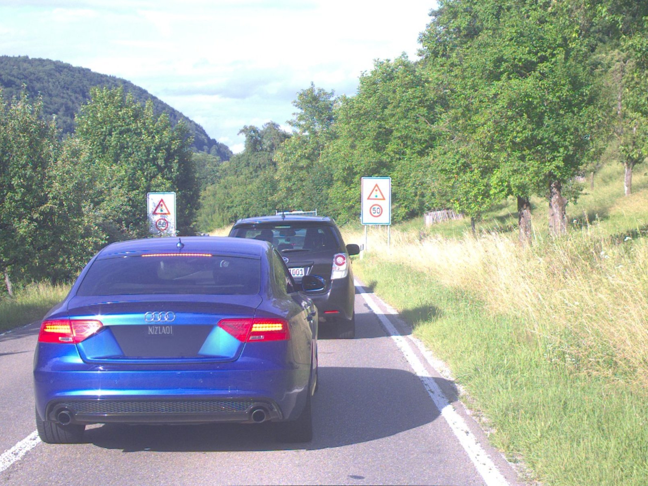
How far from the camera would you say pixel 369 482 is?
26.9ft

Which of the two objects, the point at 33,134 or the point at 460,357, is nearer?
the point at 460,357

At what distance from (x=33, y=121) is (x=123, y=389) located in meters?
29.6

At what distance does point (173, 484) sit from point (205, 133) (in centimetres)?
6196

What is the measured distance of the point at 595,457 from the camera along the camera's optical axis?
782cm

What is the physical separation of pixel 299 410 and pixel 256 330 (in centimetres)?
56

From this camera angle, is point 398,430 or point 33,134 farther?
point 33,134

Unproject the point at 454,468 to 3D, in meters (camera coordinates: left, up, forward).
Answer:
(-0.79, -1.36, 8.45)

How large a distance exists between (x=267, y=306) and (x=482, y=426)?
2.68 metres

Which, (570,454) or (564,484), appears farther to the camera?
(570,454)

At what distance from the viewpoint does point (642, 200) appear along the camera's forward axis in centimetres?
6475

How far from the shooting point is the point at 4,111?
121 ft

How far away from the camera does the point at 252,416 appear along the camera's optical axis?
8304 millimetres

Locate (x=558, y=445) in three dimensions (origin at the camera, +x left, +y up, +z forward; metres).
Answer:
(-1.49, -1.28, 8.81)

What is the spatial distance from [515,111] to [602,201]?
137ft

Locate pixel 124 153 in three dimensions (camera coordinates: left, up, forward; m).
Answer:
(9.58, 4.27, 66.60)

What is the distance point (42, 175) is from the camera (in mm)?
36839

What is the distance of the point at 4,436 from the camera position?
32.2 ft

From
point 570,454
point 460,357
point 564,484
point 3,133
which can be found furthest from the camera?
point 3,133

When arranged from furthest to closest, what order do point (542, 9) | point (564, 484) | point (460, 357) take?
point (542, 9), point (460, 357), point (564, 484)

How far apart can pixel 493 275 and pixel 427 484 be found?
16.4m

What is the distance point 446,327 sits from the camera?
715 inches

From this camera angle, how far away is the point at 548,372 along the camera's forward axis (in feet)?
41.5
